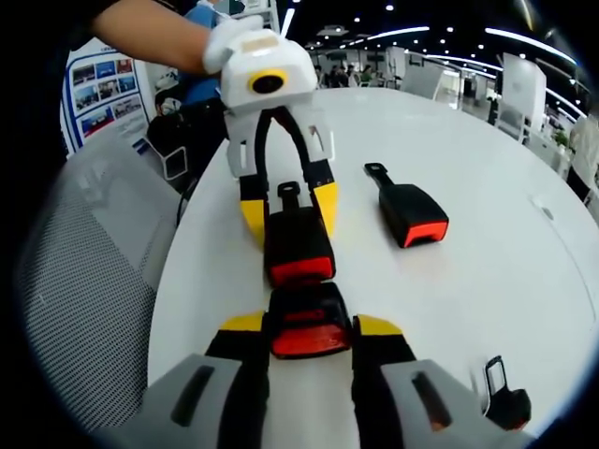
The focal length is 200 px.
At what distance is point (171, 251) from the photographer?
0.654ft

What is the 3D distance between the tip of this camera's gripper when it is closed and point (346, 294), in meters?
0.034

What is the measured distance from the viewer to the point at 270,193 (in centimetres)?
25.2

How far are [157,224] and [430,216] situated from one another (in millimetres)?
319

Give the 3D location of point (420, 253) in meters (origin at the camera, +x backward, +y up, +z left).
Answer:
(-0.157, -0.022, -0.103)

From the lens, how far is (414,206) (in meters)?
0.160

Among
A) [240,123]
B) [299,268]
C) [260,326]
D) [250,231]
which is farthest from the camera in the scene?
[250,231]

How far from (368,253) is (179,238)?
8.68 inches

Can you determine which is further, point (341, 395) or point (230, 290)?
point (230, 290)

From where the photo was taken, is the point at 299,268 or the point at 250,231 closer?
the point at 299,268

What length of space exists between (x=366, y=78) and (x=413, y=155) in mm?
5757

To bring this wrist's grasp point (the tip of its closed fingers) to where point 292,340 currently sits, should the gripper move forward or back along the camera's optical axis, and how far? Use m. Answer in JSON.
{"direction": "back", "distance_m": 0.025}

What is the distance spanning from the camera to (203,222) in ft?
0.754

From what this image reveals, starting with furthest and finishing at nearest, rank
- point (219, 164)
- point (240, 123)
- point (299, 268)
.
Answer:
1. point (219, 164)
2. point (240, 123)
3. point (299, 268)

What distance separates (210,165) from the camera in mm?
369

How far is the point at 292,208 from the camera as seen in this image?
0.210m

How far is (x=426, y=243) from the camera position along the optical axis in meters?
0.163

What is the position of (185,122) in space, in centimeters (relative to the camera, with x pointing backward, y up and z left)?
(-85.8, 61.6, 69.6)

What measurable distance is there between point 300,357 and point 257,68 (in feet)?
0.614

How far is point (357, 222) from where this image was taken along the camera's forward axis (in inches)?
7.68

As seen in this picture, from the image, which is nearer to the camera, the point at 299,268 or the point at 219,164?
the point at 299,268

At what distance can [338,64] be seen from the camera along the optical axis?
4.639 metres

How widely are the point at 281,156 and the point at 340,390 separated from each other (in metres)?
0.340

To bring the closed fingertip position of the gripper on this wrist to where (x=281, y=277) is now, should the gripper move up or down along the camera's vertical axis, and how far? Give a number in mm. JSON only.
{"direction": "up", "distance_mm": 28}

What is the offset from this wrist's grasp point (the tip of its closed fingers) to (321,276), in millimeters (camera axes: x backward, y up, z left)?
(-11, 28, -6)

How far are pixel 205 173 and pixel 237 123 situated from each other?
9.21 inches

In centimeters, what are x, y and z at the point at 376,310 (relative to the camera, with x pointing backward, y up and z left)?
(-12.9, -5.9, -5.1)
